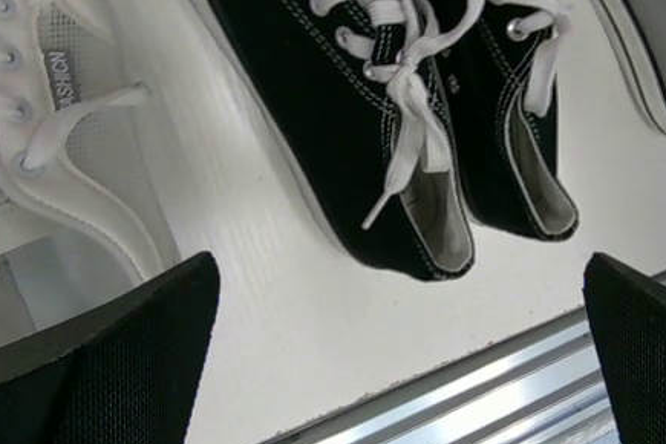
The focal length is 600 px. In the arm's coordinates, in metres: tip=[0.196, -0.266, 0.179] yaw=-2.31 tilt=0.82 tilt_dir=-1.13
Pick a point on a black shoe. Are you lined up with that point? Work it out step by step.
Black shoe: pixel (359, 115)
Spot straight below the gripper: (277, 193)
Offset right in the picture ≈ 0.028 m
Offset up in the picture ≈ 0.039 m
Picture right, in the arm's axes = (cos(yaw), sin(yaw)) = (cos(-2.31), sin(-2.31)) = (-0.674, -0.739)
Picture up, in the arm's axes = (-sin(yaw), cos(yaw)) = (0.739, -0.674)
Move = offset right · picture right + offset up · picture up = 0.028 · (-0.674, -0.739) + 0.039 · (0.739, -0.674) = (0.010, -0.047) m
New position = tip + move = (0.196, -0.266) + (0.010, -0.047) = (0.206, -0.313) m
Distance to move = √(0.010² + (-0.047)²) = 0.048 m
Lined up (within 0.02 m)? 0.048 ≥ 0.02, so no
